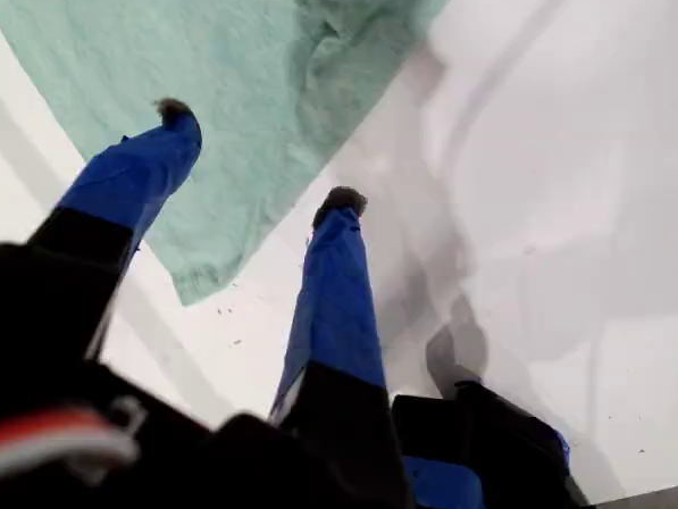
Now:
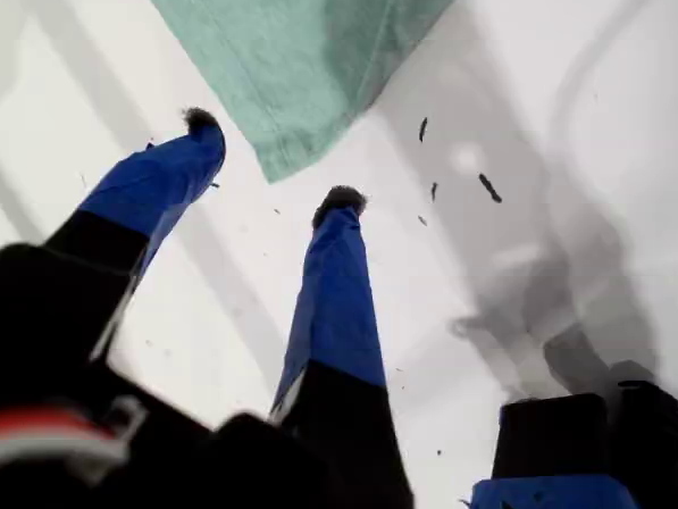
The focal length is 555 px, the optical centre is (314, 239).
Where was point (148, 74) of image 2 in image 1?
[64, 147]
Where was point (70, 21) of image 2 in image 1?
out of view
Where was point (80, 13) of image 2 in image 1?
[2, 100]
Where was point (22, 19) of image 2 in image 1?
out of view
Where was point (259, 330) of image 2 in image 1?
[176, 358]
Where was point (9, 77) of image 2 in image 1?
out of view
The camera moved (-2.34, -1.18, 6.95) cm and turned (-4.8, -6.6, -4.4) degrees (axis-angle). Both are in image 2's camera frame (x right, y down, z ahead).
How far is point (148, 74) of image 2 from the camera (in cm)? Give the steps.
Match in image 1: (64, 147)
Lens distortion: small
Without the rotation = (64, 147) rotated by (4.8, 6.6, 4.4) degrees = (143, 87)
Disparity in y = 87 - 74 = 13 px
Pixels from centre = 87 - 239 = -152 px
Depth = (focal length * move down - pixels from centre * move ahead) / disparity = (555 * (-1.18) - (-152) * 6.95) / 13 = (-654.9 - (-1056.4)) / 13 = 401.5 / 13 = 30.9 cm
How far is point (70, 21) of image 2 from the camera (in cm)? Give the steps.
Match in image 1: out of view, so can't triangulate
Estimated depth: about 31.4 cm
